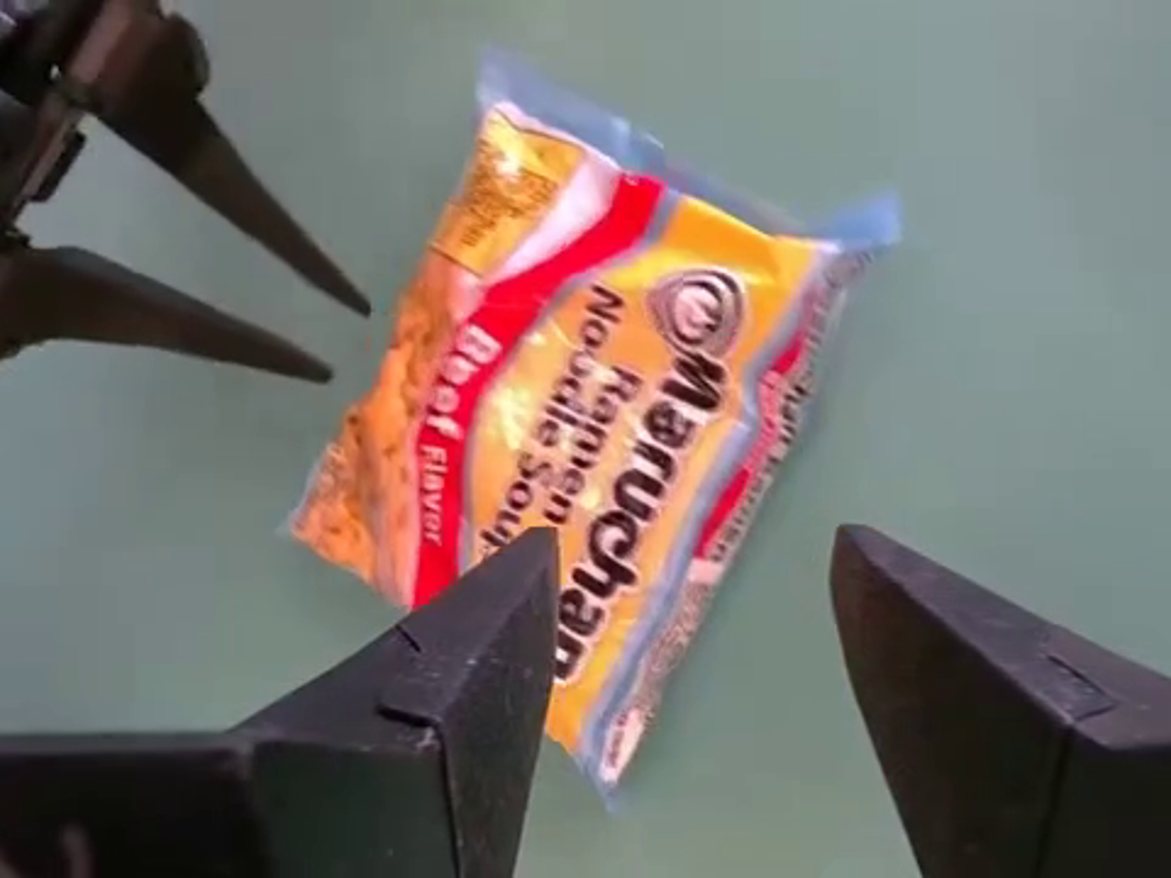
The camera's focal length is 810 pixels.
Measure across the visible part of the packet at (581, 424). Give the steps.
Actual span ≈ 10.1 cm
Opposite edges: (392, 346), (759, 498)
Span in the image = √((759 − 392)² + (498 − 346)²) = 397 px
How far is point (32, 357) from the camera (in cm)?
31.8
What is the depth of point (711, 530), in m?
0.181
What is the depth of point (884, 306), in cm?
18.3
